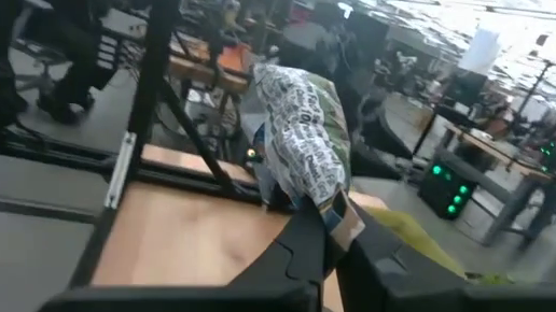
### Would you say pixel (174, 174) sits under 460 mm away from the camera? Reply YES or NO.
NO

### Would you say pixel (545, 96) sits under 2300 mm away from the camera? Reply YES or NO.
NO

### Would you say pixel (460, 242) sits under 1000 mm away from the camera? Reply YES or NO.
NO

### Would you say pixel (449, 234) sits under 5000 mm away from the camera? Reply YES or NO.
YES

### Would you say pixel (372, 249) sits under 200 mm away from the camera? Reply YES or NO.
YES

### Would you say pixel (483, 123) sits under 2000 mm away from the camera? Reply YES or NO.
NO

